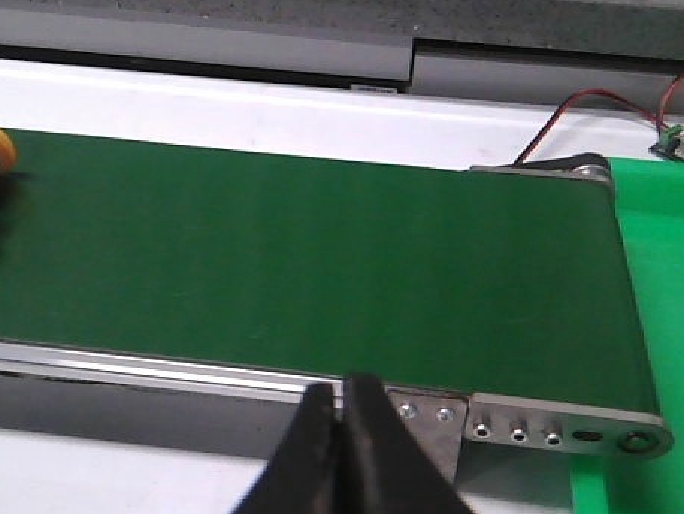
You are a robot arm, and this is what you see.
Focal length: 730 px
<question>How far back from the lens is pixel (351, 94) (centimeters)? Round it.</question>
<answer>roughly 54 cm</answer>
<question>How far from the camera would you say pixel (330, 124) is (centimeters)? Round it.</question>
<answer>roughly 52 cm</answer>
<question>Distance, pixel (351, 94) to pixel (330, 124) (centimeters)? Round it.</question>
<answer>roughly 4 cm</answer>
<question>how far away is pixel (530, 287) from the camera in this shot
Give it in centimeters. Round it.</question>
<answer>roughly 33 cm</answer>
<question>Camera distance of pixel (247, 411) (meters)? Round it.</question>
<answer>roughly 0.34 m</answer>
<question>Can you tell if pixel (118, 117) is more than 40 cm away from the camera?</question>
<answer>yes</answer>
